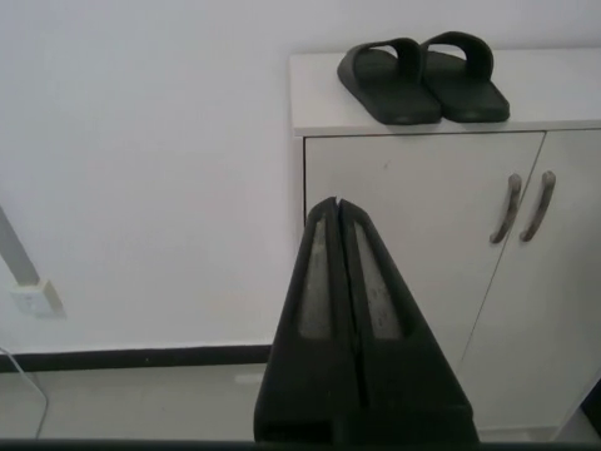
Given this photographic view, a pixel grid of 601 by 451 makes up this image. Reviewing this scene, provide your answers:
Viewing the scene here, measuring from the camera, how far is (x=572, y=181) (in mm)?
394

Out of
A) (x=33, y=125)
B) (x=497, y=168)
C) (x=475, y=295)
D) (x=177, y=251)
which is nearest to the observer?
(x=497, y=168)

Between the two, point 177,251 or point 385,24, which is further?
point 177,251

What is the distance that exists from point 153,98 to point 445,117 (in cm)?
39.7

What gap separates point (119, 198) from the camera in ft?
2.115

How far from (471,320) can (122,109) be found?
1.778 feet

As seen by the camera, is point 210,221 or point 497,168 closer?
point 497,168

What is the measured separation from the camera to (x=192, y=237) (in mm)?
694

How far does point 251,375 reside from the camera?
0.869m

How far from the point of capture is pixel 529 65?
19.36 inches

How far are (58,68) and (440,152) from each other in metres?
0.493

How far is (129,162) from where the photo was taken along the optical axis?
2.003 ft

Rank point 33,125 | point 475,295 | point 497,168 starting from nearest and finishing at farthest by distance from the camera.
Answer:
point 497,168
point 475,295
point 33,125

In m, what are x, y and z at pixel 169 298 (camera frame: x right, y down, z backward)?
(-0.251, 0.140, -0.772)

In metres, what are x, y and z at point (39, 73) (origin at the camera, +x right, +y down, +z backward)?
(-0.344, -0.200, -0.535)

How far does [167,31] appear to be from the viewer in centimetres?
52.0

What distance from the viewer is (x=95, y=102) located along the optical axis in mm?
559

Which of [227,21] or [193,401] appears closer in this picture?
[227,21]

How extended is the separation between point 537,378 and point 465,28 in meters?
0.510

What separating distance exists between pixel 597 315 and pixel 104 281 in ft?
2.533

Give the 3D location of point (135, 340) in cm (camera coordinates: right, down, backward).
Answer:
(-34.0, 23.6, -83.2)

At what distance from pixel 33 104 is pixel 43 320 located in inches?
17.21

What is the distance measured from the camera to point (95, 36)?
0.516m
